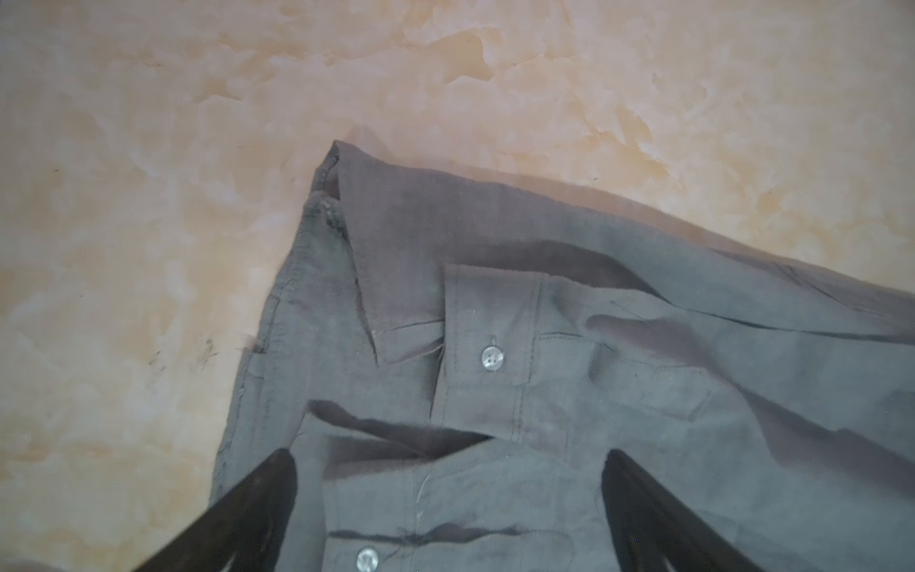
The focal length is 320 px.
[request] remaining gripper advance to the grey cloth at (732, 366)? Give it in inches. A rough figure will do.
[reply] Around 4 inches.
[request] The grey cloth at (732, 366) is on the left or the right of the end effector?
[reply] Right.
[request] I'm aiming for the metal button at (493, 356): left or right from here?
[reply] Right.
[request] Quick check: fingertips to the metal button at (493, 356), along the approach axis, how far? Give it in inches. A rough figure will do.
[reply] Around 3 inches.
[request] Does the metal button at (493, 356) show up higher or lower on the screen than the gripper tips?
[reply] Higher.
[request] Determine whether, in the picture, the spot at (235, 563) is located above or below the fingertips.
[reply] Below.
